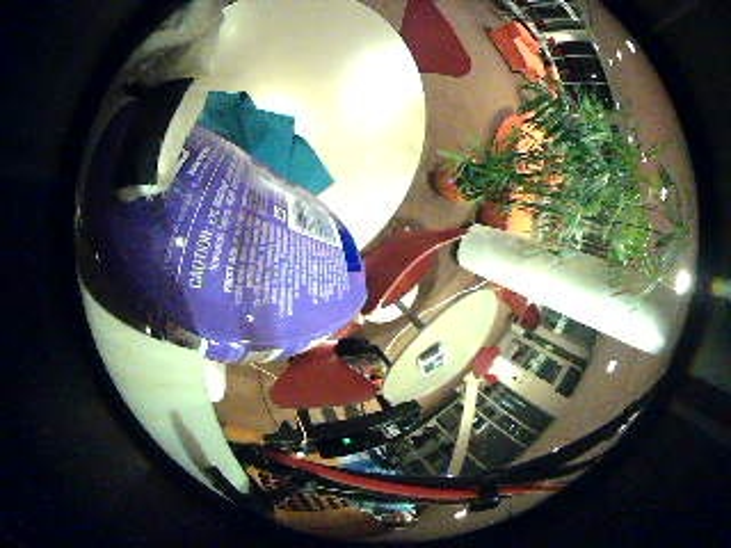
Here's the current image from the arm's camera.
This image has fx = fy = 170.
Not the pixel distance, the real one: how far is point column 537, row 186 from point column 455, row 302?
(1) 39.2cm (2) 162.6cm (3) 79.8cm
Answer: 3
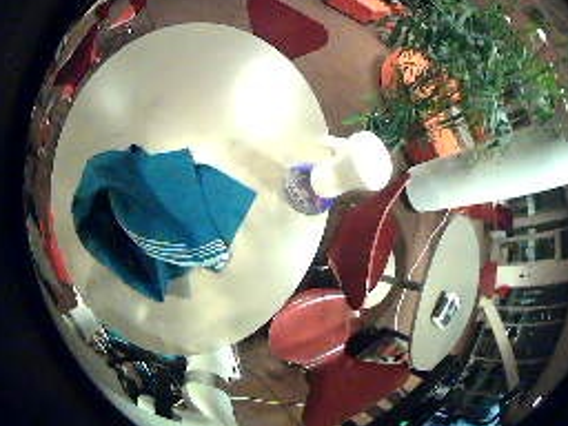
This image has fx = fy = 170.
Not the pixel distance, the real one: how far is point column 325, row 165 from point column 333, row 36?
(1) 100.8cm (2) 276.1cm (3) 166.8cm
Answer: 2
